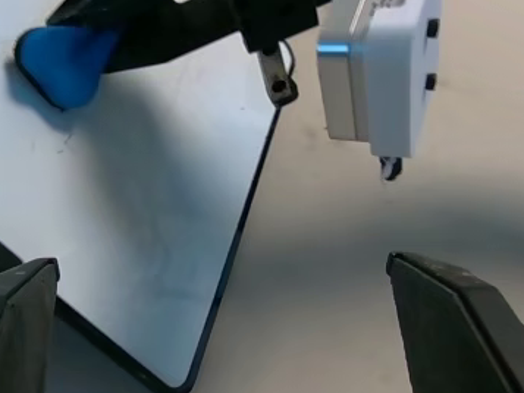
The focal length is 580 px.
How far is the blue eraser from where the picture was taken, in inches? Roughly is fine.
Around 5 in.
